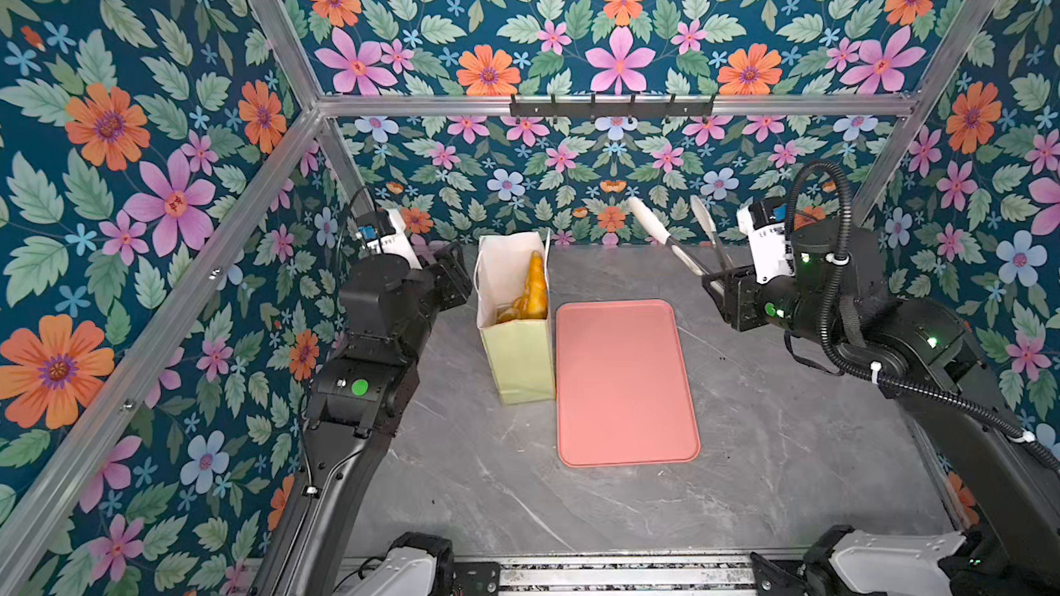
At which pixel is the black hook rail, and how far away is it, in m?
(552, 110), 0.937 m
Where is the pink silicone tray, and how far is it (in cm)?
(624, 392), 97.2 cm
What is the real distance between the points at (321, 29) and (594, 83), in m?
0.500
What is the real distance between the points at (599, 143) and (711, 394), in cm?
58.4
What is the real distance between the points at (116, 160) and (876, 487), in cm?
125.2
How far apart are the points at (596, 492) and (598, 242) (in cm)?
63.5
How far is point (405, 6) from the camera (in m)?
0.819
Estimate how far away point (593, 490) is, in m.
0.860
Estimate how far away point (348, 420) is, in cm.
43.3
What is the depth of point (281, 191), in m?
0.890
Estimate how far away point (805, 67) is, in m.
0.904
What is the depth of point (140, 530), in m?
0.613
